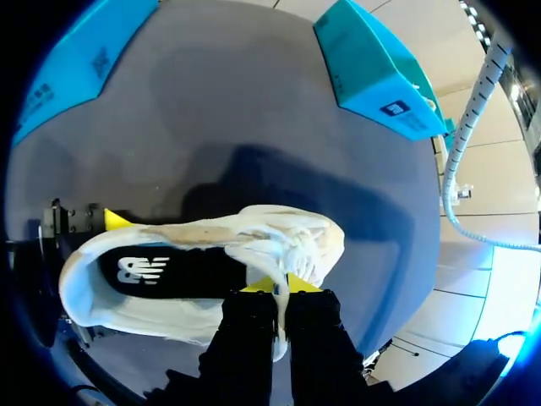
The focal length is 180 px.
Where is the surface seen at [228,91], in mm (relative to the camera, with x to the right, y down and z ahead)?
(-73, -158, 197)

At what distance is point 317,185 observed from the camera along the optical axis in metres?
0.254

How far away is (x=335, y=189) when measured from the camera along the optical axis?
0.268 metres

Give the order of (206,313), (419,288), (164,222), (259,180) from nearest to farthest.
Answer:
(206,313)
(164,222)
(259,180)
(419,288)

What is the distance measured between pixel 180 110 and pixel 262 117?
0.363 feet

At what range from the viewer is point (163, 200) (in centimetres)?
16.5

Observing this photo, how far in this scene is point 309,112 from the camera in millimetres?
253

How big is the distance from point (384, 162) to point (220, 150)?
33.4cm

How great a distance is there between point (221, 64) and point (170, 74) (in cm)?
7.7

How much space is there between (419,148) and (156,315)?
77.7 cm

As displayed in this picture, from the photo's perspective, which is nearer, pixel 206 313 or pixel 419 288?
pixel 206 313

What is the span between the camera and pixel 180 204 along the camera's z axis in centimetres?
17.4

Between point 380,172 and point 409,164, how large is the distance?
18.7cm

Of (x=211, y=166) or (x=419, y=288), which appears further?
(x=419, y=288)

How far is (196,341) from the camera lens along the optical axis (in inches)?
5.10

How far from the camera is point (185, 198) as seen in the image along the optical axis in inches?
6.94

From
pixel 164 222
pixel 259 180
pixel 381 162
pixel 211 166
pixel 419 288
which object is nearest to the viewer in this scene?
pixel 164 222

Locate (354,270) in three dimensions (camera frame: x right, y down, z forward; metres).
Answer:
(0.129, 0.111, 0.287)

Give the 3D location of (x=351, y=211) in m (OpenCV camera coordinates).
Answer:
(0.115, 0.005, 0.284)

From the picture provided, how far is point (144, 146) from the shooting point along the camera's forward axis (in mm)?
152

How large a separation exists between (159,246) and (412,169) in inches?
23.19

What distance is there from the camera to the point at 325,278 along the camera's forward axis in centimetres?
25.6
